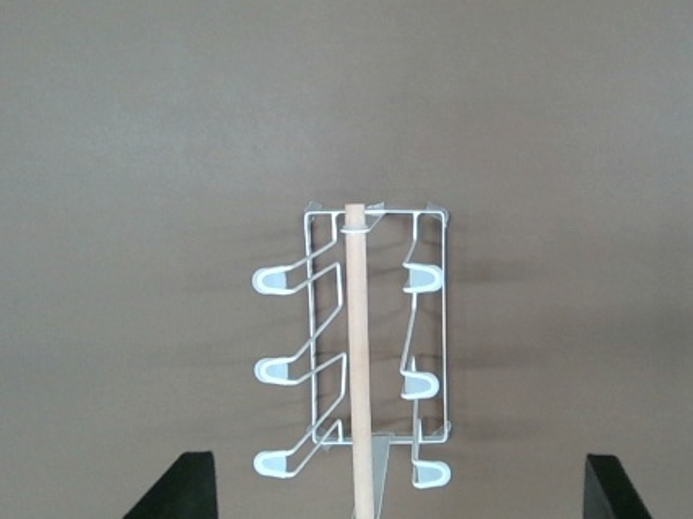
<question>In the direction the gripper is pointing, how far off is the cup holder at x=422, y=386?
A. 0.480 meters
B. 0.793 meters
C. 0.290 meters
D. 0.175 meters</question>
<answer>C</answer>
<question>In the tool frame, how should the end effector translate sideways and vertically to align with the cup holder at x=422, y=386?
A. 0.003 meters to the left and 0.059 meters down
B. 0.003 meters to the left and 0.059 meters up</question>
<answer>A</answer>
